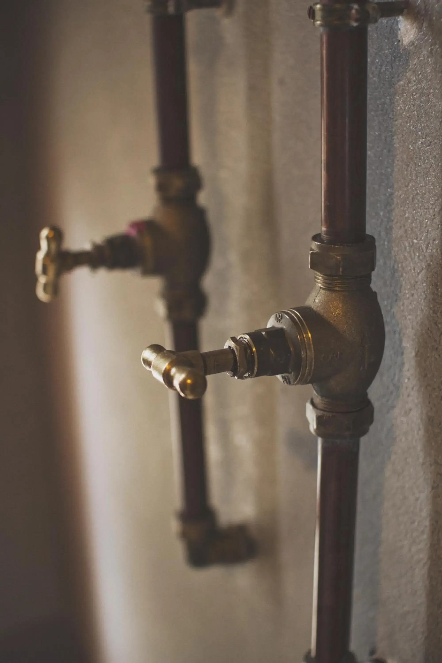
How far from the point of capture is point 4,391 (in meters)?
1.42

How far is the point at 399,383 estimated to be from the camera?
1.86 ft

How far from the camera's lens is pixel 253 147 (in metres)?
0.74

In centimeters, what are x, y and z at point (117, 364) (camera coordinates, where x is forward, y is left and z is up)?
(117, 16, -5)

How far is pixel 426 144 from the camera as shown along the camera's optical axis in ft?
1.63

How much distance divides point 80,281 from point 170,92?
0.54 m

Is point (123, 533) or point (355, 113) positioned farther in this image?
point (123, 533)

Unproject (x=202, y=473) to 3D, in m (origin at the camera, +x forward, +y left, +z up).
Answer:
(0.88, 0.02, -0.16)

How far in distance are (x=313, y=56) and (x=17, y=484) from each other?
3.61 feet

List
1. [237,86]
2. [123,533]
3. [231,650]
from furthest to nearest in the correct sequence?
[123,533] → [231,650] → [237,86]

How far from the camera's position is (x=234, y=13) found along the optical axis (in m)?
0.73

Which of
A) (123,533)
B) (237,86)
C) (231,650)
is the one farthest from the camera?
(123,533)

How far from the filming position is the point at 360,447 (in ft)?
2.09

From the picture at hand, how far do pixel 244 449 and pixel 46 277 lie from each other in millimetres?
307

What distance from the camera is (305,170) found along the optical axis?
26.0 inches

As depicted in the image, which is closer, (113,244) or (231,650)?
(113,244)

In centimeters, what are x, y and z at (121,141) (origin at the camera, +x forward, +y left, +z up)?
(102, 13, 26)

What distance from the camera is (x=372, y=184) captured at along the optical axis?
566mm

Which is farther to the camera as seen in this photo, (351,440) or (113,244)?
(113,244)

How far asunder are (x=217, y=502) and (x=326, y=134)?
57cm

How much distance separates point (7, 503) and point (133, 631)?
358mm

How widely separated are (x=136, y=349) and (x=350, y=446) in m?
0.58

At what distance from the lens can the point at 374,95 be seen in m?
0.55
